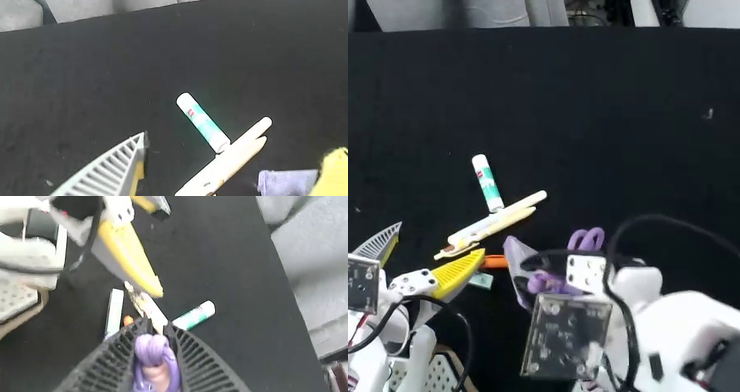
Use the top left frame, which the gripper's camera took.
| the glue stick @ (201, 122) length estimate | 8.0 cm |
| distance from camera to the glue stick @ (201, 122) | 32.1 cm |
| object width the glue stick @ (201, 122) | 2.0 cm |
